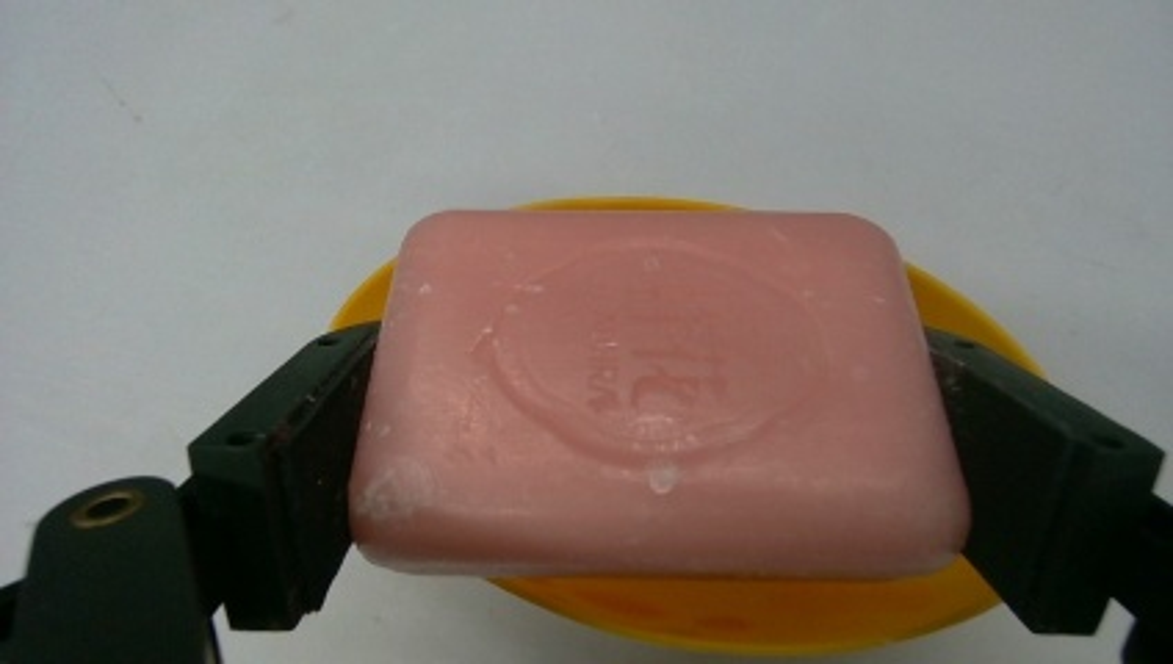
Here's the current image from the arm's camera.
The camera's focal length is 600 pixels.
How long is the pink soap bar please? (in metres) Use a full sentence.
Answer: In the real world, the longest dimension of the pink soap bar is about 0.071 m.
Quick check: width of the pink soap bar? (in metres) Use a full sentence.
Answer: From the image, the width of the pink soap bar is estimated at 0.048 m.
